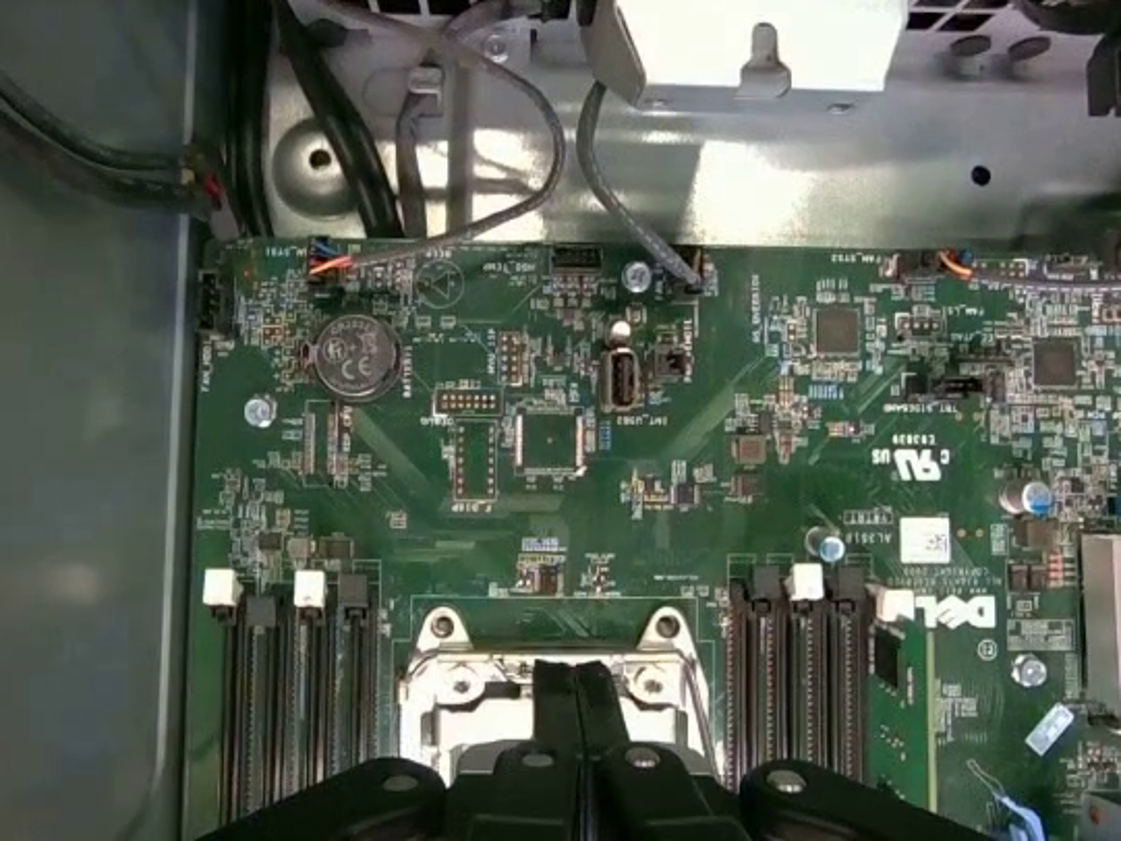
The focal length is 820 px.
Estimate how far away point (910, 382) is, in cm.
21.0
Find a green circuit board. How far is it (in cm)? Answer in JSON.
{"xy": [575, 452], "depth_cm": 20.7}
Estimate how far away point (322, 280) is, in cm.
19.7
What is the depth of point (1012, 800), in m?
0.20
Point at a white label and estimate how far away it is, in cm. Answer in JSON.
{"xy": [925, 535], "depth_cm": 20.8}
